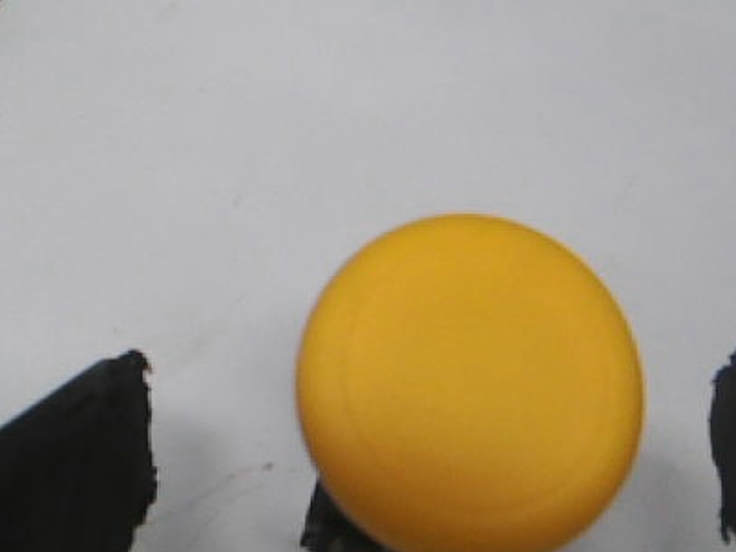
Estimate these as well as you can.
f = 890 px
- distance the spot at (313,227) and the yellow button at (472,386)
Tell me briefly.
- ~9.2 centimetres
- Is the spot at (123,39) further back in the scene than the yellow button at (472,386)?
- Yep.
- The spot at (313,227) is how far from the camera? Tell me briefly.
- Its depth is about 18.3 centimetres.
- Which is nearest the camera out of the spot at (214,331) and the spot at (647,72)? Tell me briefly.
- The spot at (214,331) sits closer.
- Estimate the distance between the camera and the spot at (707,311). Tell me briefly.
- Looks like 18.2 centimetres.
